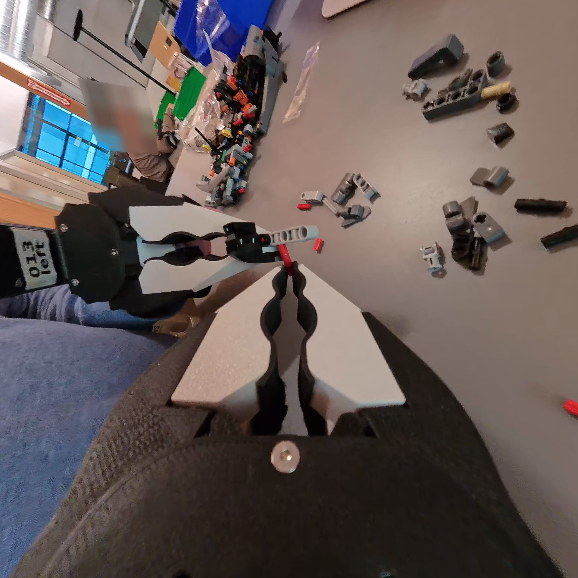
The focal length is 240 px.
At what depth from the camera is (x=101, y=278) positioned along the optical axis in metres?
0.182

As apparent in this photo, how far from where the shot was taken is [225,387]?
0.219 feet

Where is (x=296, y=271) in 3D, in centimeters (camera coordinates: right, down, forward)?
(0.4, -0.9, 12.5)

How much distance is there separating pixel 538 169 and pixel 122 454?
0.188 metres

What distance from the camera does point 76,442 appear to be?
0.169 meters

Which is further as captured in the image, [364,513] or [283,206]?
[283,206]

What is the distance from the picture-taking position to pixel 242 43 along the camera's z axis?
1.359 ft

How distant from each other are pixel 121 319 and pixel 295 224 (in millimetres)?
242

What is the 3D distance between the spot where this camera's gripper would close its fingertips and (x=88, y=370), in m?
0.219

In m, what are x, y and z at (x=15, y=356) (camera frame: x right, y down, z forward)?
(-0.238, 0.059, 0.211)

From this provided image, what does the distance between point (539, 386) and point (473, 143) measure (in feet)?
0.417

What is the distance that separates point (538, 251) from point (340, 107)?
20.1cm

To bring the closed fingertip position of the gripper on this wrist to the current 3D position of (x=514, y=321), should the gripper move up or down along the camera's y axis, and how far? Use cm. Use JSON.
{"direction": "down", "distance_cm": 3.0}

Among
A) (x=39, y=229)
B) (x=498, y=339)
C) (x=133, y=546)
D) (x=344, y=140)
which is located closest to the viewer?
(x=133, y=546)

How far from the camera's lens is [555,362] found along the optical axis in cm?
9.7

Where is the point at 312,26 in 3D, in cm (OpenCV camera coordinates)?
(2.9, -31.8, 29.4)

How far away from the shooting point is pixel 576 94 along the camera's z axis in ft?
0.359

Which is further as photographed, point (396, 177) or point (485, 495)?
point (396, 177)

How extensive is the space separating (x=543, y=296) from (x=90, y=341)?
14.04 inches

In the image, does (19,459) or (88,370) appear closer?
(19,459)

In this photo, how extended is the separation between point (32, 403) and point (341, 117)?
0.345 m

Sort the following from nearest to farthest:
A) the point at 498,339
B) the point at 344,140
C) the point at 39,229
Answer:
the point at 498,339 → the point at 39,229 → the point at 344,140

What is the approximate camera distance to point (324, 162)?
225 millimetres

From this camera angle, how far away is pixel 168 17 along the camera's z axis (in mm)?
4132

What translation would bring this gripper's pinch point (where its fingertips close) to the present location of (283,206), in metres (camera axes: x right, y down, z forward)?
(-0.006, -0.073, 0.106)

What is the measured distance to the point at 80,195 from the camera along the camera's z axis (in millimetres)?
4095

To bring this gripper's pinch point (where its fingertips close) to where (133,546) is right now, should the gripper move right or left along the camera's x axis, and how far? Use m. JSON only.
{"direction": "left", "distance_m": 0.025}
